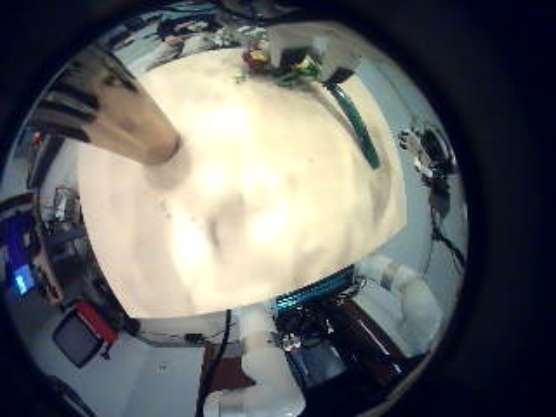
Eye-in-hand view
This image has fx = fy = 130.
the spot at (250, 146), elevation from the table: 0.0 cm
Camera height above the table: 26.3 cm
